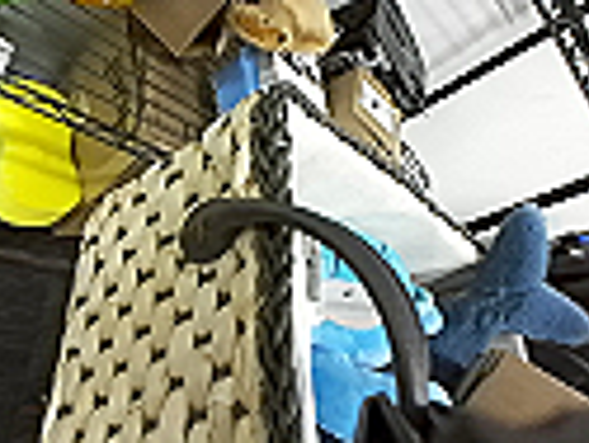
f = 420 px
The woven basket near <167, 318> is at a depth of 20.3 centimetres.
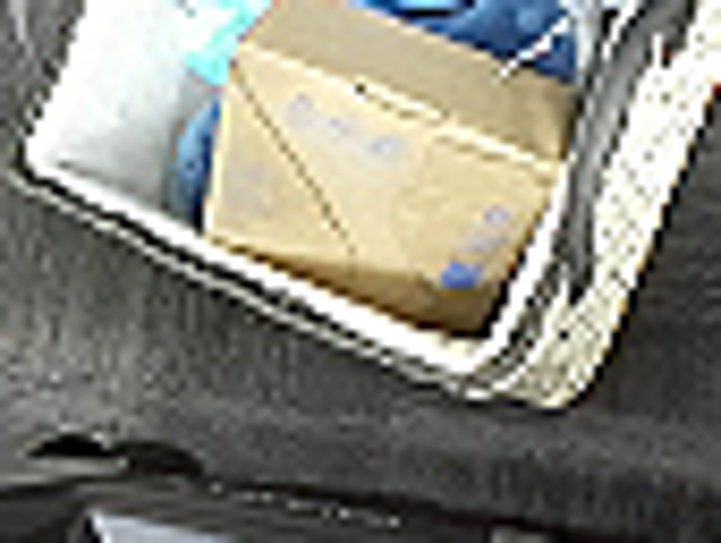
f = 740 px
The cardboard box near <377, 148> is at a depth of 35.7 centimetres.
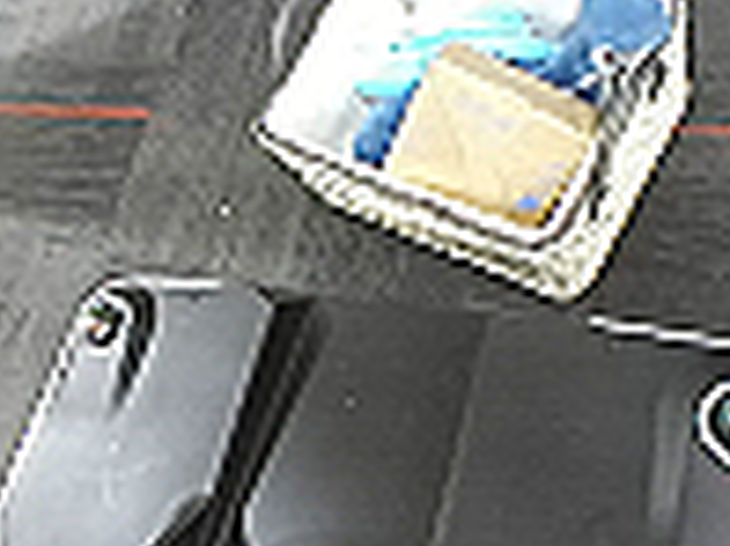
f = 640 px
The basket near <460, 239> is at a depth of 66.8 centimetres.
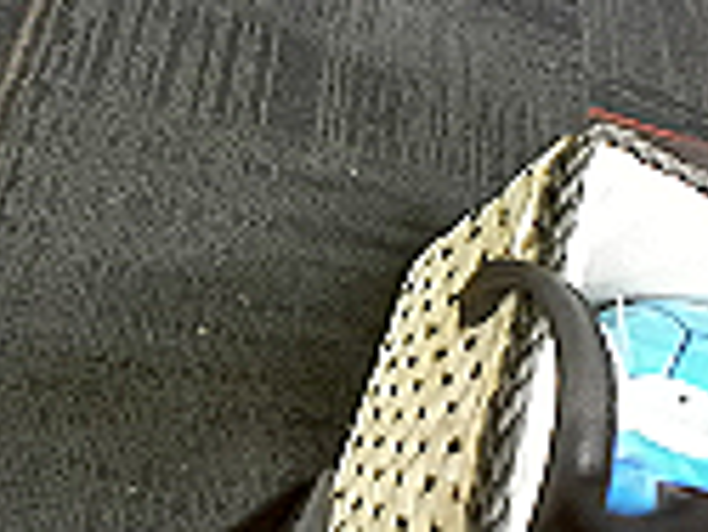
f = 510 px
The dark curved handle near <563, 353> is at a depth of 11.6 centimetres.
